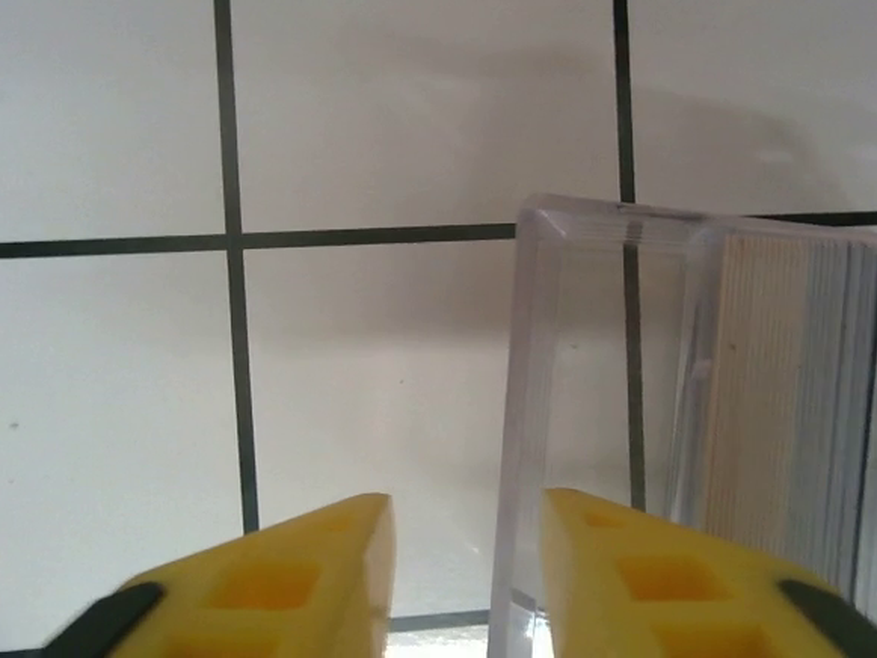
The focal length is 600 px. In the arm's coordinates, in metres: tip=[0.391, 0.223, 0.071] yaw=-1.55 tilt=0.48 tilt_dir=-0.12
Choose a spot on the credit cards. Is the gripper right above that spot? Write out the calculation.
Credit cards: pixel (817, 417)
Where the gripper would land: (448, 439)
Error right in the image ≈ 0.099 m
Error up in the image ≈ 0.002 m
Image right, in the arm's axes = (cos(yaw), sin(yaw)) = (cos(-1.55), sin(-1.55)) = (0.021, -1.000)
Image up, in the arm's axes = (-sin(yaw), cos(yaw)) = (1.000, 0.021)
Move = error right × image right + error up × image up = 0.099 × (0.021, -1.000) + 0.002 × (1.000, 0.021) = (0.004, -0.099) m
New position = tip + move = (0.391, 0.223) + (0.004, -0.099) = (0.395, 0.124) m
Length of the move = √(0.004² + (-0.099)²) = 0.099 m
Lined up (within 0.02 m)? 0.099 ≥ 0.02, so no
